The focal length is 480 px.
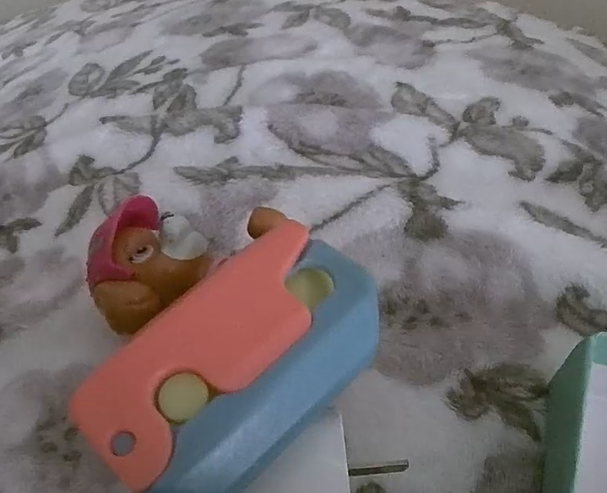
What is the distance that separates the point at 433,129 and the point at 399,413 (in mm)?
130

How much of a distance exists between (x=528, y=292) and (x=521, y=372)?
28mm

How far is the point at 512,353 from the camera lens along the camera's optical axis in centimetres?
13.6

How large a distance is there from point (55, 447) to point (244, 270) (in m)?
0.086

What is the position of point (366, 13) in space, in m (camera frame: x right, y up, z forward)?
(0.042, 0.161, 0.297)

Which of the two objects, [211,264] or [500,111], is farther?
[500,111]

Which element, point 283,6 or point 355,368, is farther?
point 283,6

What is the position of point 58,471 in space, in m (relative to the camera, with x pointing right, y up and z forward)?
(-0.076, -0.065, 0.121)

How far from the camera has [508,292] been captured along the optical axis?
146 millimetres

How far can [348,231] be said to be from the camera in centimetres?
16.1

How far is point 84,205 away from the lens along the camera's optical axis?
0.640 feet

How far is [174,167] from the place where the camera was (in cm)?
19.9

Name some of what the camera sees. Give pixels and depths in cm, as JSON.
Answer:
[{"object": "pink-and-blue toy case", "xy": [228, 371], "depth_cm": 9.2}, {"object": "pink cap", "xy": [104, 251], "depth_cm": 13.3}, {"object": "teal-rimmed white box", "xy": [572, 426], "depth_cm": 9.5}]

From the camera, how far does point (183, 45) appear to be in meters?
0.290

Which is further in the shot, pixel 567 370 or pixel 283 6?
pixel 283 6

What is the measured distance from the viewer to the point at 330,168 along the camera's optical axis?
0.187 metres

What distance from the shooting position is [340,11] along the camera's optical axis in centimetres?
30.2

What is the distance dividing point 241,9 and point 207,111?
0.479ft
